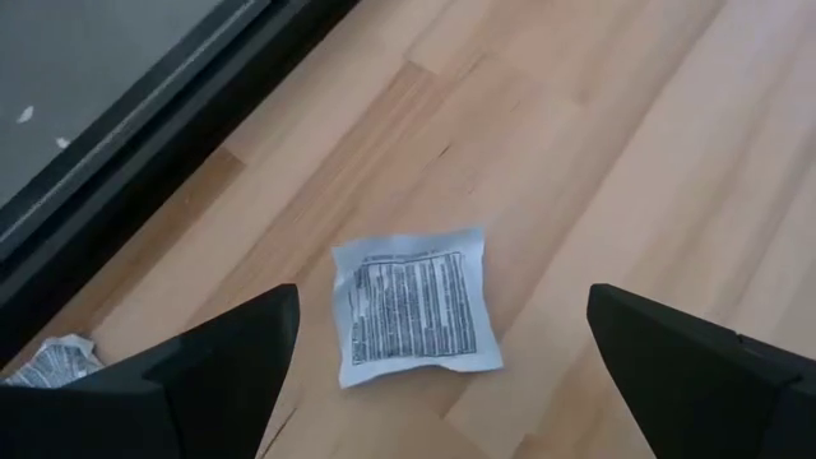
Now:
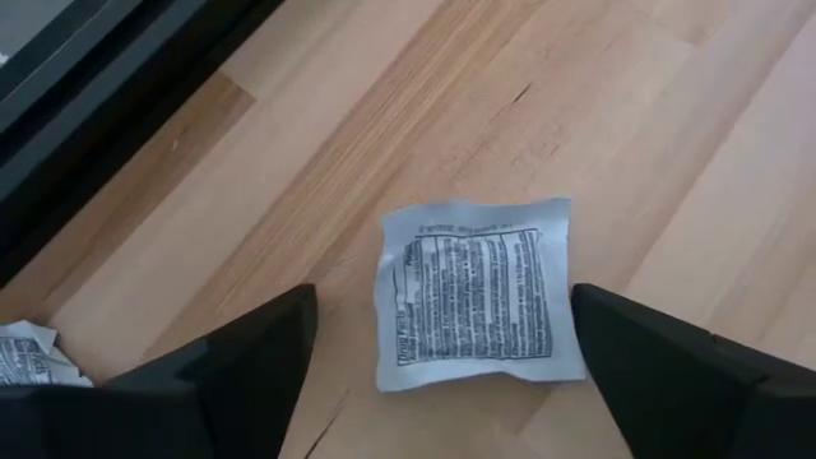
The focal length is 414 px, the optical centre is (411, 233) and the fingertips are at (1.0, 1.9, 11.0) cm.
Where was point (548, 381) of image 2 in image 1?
[473, 372]
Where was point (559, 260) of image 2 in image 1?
[475, 275]
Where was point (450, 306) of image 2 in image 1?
[393, 317]
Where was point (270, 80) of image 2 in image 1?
[259, 150]
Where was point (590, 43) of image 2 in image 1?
[500, 108]
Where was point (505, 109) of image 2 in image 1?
[434, 161]
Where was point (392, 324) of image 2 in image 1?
[349, 333]
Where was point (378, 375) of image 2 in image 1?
[340, 372]
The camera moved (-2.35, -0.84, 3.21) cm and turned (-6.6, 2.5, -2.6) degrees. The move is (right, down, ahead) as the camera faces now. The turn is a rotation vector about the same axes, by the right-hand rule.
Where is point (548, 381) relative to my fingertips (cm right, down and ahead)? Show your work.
In image 1: (473, 372)
Lens distortion: small
With the camera's turn undone = (473, 372) rotated by (6.6, -2.5, 2.6) degrees = (448, 322)
Shift in x = 448 - 548 = -100 px
Pixels from centre = 448 - 411 = 37 px
Depth = (focal length × move right - pixels from centre × move ahead) / shift = (414 × (-2.35) - 37 × 3.21) / (-100) = (-972.9 - 118.77) / (-100) = -1091.67 / (-100) = 10.9 cm
Right of the camera = (x - centre x) × depth / focal length = (548 - 411) × 10.9 / 414 = 3.6 cm
Down from the camera = (y - centre y) × depth / focal length = (381 - 233) × 10.9 / 414 = 3.9 cm
From the fingertips = (right, down, depth) - fingertips = (3.6, 3.9, 10.9) - (1.0, 1.9, 11.0) = (2.6, 2.0, -0.1) cm
Is that point where the fingertips would close? no
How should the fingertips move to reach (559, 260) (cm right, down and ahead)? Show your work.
In image 1: (475, 275)
Lens distortion: small
With the camera's turn undone = (475, 275) rotated by (6.6, -2.5, 2.6) degrees = (455, 229)
Shift in x = 455 - 559 = -104 px
Pixels from centre = 455 - 411 = 44 px
Depth = (focal length × move right - pixels from centre × move ahead) / shift = (414 × (-2.35) - 44 × 3.21) / (-104) = (-972.9 - 141.24) / (-104) = -1114.14 / (-104) = 10.7 cm
Right of the camera = (x - centre x) × depth / focal length = (559 - 411) × 10.7 / 414 = 3.8 cm
Down from the camera = (y - centre y) × depth / focal length = (260 - 233) × 10.7 / 414 = 0.7 cm
From the fingertips = (right, down, depth) - fingertips = (3.8, 0.7, 10.7) - (1.0, 1.9, 11.0) = (2.8, -1.2, -0.3) cm
Is that point where the fingertips would close? maybe
